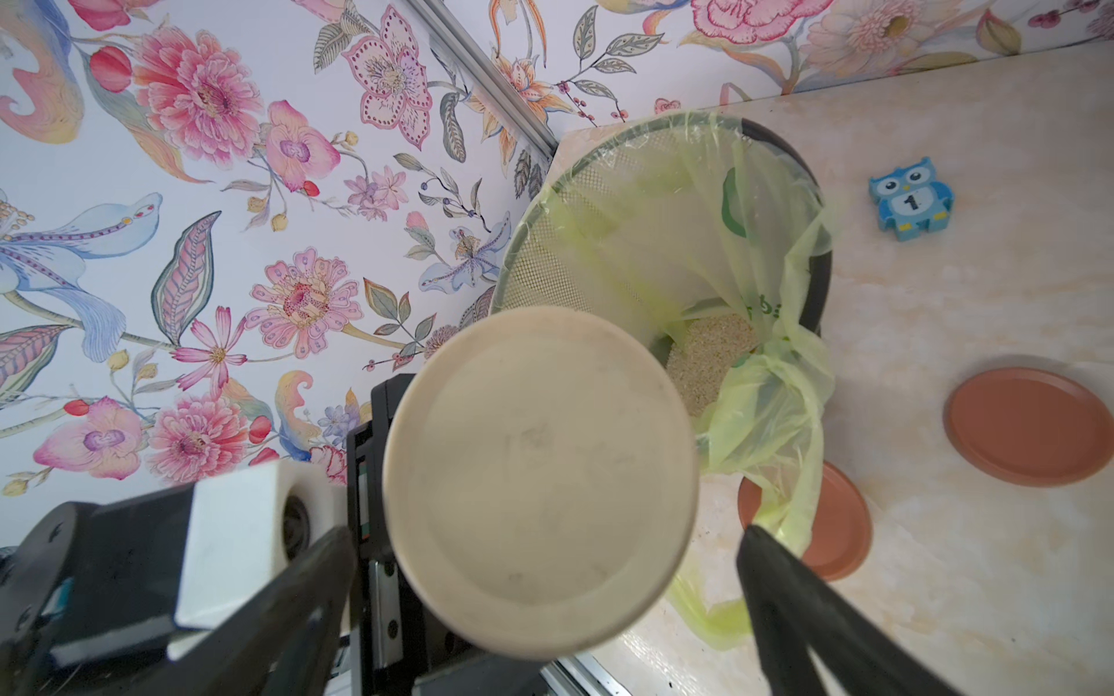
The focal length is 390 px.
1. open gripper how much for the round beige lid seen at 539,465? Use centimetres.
Maybe 7.8 cm.
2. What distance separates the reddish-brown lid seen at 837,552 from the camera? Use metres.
Approximately 0.265 m.
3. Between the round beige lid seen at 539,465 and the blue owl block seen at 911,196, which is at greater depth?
The blue owl block, I'd say.
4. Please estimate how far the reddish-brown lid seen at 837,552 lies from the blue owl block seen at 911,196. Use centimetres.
Best guess: 33.0 cm.
